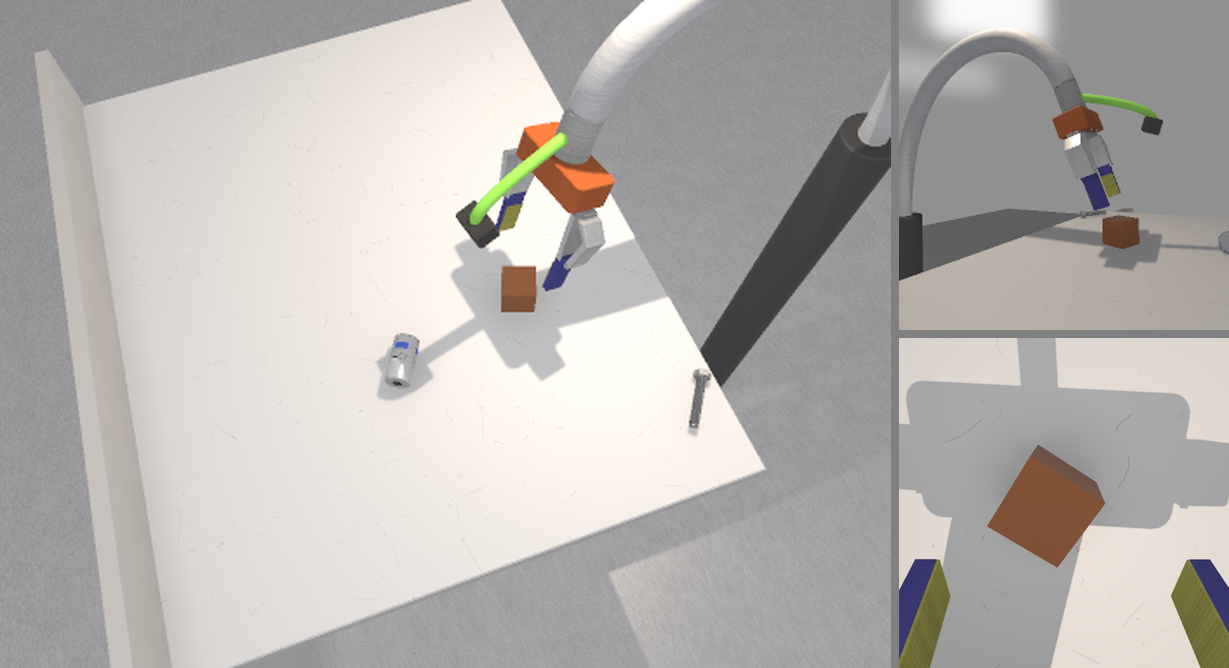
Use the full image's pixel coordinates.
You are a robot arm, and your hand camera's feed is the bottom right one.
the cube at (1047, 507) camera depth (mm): 146
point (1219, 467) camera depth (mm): 184
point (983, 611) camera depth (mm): 219
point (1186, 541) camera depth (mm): 200
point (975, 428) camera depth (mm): 177
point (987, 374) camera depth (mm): 167
